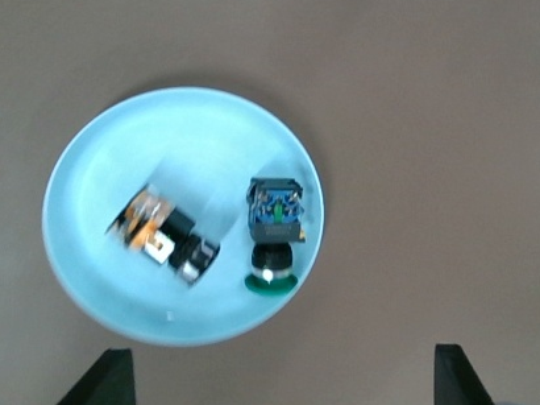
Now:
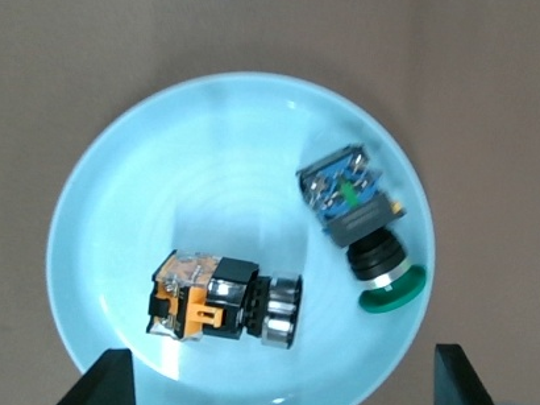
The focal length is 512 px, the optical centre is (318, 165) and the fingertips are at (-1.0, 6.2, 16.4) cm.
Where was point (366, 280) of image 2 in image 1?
[257, 268]
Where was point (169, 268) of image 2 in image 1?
[141, 198]
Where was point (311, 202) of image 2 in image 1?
[252, 205]
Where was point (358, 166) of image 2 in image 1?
[293, 199]
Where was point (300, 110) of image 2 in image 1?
[275, 141]
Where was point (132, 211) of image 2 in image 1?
[132, 146]
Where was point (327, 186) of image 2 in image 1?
[267, 201]
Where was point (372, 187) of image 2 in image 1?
[294, 216]
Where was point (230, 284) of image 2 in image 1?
[175, 229]
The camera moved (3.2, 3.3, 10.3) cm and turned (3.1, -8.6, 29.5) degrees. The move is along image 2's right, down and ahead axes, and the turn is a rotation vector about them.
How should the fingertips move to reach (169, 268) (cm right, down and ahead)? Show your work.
In image 1: (141, 198)
Lens distortion: small
Corrected for the turn = (141, 198) rotated by (-3.1, 8.6, -29.5) degrees = (263, 285)
Shift in x = 263 - 169 = 94 px
Pixels from centre = 263 - 318 = -55 px
Depth = (focal length * move right - pixels from centre * move ahead) / shift = (512 * 3.2 - (-55) * 10.3) / 94 = (1638.4 - (-566.5)) / 94 = 2204.9 / 94 = 23.5 cm
Right of the camera = (x - centre x) * depth / focal length = (169 - 318) * 23.5 / 512 = -6.8 cm
Down from the camera = (y - centre y) * depth / focal length = (268 - 165) * 23.5 / 512 = 4.7 cm
From the fingertips = (right, down, depth) - fingertips = (-6.8, 4.7, 23.5) - (-1.0, 6.2, 16.4) = (-5.8, -1.5, 7.1) cm
Between the fingers? no
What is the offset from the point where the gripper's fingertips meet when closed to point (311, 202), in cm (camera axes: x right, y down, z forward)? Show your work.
In image 1: (252, 205)
Lens distortion: small
Corrected for the turn = (252, 205) rotated by (-3.1, 8.6, -29.5) degrees = (361, 240)
Shift in x = 361 - 311 = 50 px
Pixels from centre = 361 - 318 = 43 px
Depth = (focal length * move right - pixels from centre * move ahead) / shift = (512 * 3.2 - 43 * 10.3) / 50 = (1638.4 - 442.9) / 50 = 1195.5 / 50 = 23.9 cm
Right of the camera = (x - centre x) * depth / focal length = (311 - 318) * 23.9 / 512 = -0.3 cm
Down from the camera = (y - centre y) * depth / focal length = (202 - 165) * 23.9 / 512 = 1.7 cm
From the fingertips = (right, down, depth) - fingertips = (-0.3, 1.7, 23.9) - (-1.0, 6.2, 16.4) = (0.7, -4.5, 7.5) cm
Between the fingers? no
